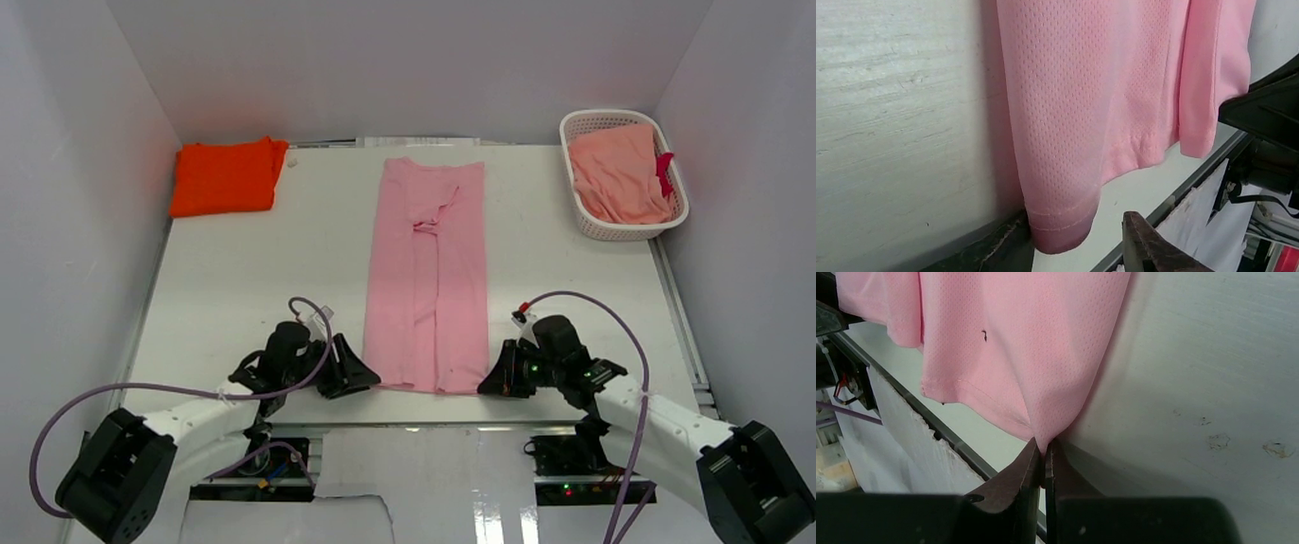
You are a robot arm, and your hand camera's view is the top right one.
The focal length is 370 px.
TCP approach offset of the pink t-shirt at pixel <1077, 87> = 1.7 centimetres
